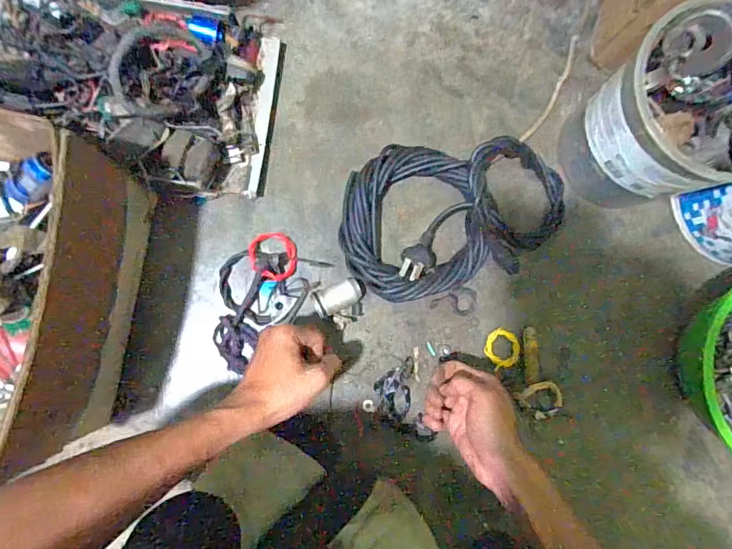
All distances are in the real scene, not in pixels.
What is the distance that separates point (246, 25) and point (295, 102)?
9.6 cm

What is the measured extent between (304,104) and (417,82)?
0.144m

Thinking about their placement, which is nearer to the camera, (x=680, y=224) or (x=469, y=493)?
(x=469, y=493)

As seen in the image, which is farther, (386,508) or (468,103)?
(468,103)

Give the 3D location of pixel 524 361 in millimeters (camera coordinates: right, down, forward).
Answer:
(187, 103, 514)

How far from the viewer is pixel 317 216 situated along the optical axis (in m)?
0.522

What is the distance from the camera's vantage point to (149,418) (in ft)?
1.621

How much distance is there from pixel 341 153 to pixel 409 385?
28.9 centimetres

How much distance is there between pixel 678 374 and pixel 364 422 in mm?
386

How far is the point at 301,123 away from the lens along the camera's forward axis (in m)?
0.523

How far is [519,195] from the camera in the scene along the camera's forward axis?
0.544 m

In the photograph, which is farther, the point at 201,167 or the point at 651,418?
the point at 651,418

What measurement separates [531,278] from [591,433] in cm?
19.7

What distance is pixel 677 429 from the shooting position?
531 millimetres

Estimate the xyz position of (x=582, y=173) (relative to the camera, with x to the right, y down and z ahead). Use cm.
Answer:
(26.9, -12.6, 54.2)

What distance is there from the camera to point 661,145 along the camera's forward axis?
38.7cm

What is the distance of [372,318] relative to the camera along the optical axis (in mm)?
521

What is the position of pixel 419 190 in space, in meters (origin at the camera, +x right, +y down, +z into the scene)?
(0.064, -0.101, 0.528)

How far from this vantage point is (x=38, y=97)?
44.0cm

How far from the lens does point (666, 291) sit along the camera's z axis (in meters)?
0.558

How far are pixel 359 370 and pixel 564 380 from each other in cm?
24.6
